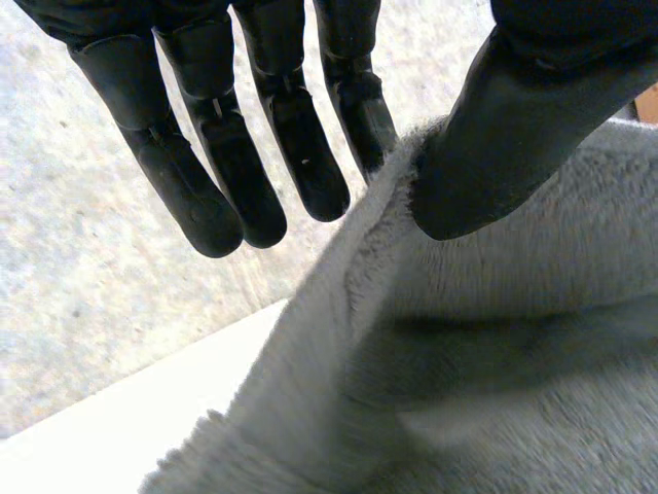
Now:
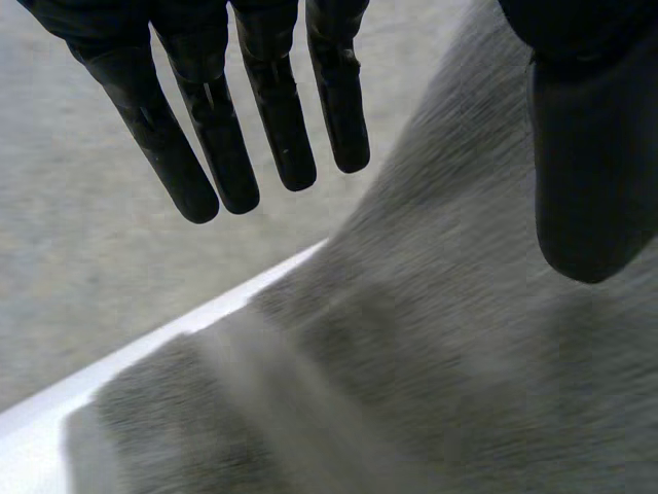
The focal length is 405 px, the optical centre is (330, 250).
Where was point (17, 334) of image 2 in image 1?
out of view
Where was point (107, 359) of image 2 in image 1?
[87, 404]
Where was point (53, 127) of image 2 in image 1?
[47, 140]
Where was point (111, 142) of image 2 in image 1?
[110, 161]
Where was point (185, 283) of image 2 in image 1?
[180, 319]
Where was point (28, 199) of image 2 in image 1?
[10, 219]
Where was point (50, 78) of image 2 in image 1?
[48, 87]
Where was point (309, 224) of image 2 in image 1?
[315, 259]
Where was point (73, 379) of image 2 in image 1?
[46, 428]
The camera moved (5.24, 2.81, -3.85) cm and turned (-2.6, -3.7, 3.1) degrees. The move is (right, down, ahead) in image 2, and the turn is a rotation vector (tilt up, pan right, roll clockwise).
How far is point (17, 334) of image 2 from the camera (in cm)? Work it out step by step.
Same point in image 1: out of view, so can't triangulate
Depth: about 50.4 cm
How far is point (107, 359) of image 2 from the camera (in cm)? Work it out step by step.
Same point in image 1: (87, 404)
Lens distortion: small
Without the rotation = (87, 404) rotated by (2.6, 3.7, -3.1) degrees = (132, 390)
Parallax in y = 390 - 359 = 31 px
Pixels from centre = 390 - 250 = 140 px
Depth = (focal length * move down - pixels from centre * move ahead) / parallax = (405 * 2.81 - 140 * (-3.85)) / 31 = (1138.05 - (-539)) / 31 = 1677.05 / 31 = 54.1 cm
